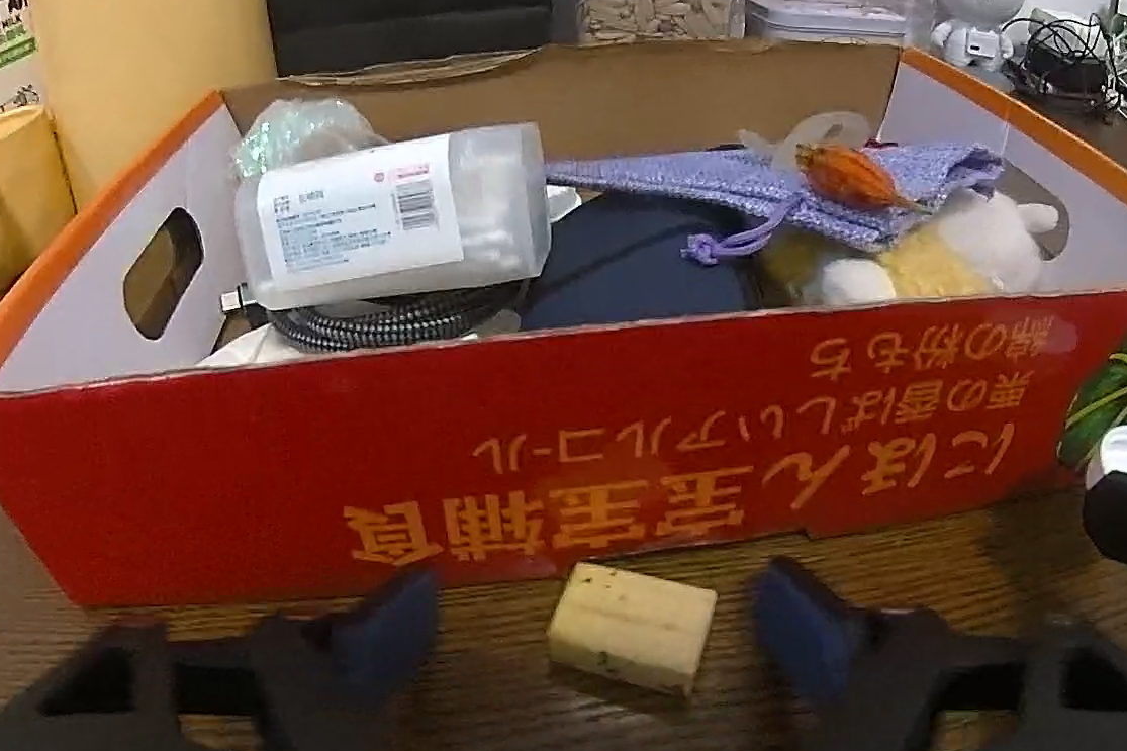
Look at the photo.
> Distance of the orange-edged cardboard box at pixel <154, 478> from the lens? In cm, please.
13 cm
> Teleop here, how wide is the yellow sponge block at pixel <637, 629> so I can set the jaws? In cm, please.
3 cm
